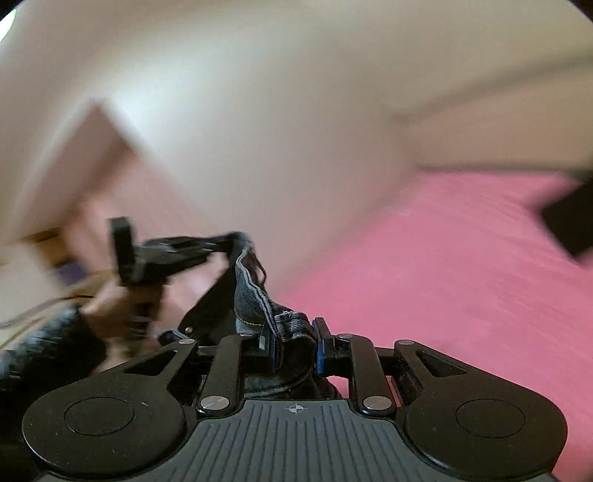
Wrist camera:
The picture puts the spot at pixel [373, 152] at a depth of 130.2 centimetres.
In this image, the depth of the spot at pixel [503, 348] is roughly 41.0 centimetres.
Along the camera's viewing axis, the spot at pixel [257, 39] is 105.3 centimetres out.
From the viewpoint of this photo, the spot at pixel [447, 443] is 4.1 centimetres away.
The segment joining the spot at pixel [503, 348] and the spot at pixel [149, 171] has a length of 247.8 centimetres.
